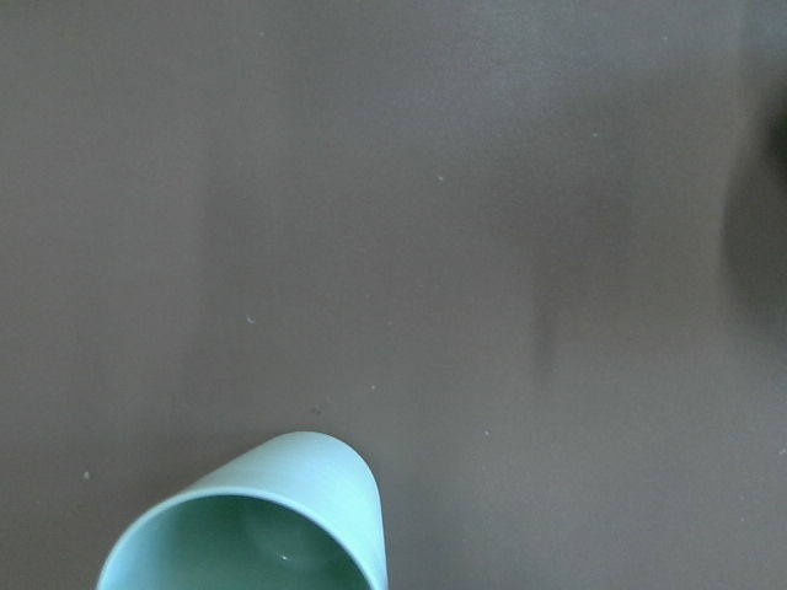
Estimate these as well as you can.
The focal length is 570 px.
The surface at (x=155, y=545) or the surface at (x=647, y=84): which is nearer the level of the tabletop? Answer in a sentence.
The one that's lower is the surface at (x=647, y=84).
